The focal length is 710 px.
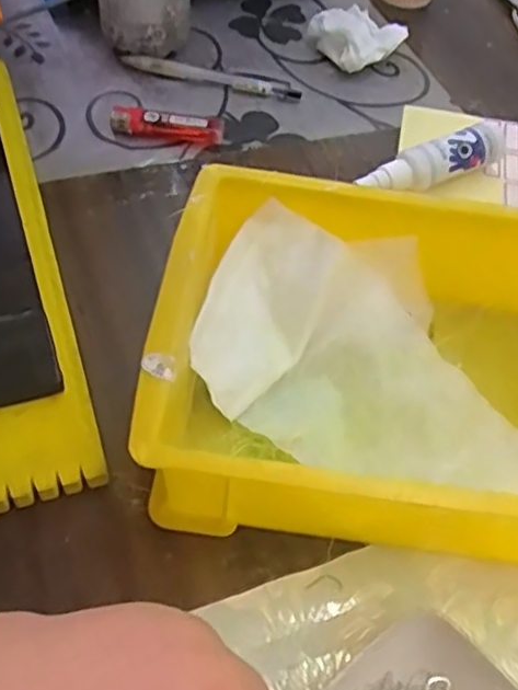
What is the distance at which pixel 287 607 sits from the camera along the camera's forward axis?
0.312 meters

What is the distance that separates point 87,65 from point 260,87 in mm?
142

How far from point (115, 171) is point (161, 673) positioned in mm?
352

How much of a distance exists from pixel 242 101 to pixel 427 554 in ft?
1.181

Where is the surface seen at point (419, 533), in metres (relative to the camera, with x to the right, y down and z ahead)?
(0.072, 0.085, 0.318)

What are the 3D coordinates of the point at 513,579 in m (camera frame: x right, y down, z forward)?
(0.117, 0.108, 0.328)

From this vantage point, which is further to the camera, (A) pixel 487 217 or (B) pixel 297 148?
(B) pixel 297 148

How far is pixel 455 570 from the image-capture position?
329mm

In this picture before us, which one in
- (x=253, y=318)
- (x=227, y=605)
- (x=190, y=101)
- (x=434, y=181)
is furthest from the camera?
(x=190, y=101)

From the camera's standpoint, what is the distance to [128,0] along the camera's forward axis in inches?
20.24

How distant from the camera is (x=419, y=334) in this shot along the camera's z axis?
1.260ft

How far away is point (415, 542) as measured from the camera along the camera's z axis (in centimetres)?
32.5

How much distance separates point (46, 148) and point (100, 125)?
4.2 cm

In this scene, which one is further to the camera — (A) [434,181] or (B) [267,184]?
(A) [434,181]

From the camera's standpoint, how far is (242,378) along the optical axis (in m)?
0.359

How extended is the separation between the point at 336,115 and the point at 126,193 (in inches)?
7.18

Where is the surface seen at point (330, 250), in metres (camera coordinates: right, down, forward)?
(0.038, -0.051, 0.379)

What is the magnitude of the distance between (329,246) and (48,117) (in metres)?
0.258

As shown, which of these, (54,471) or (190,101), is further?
(190,101)

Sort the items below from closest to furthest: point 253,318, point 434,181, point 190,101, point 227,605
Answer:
point 227,605 → point 253,318 → point 434,181 → point 190,101

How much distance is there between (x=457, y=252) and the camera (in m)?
0.384

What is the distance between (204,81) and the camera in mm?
537

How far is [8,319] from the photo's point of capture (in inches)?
14.50
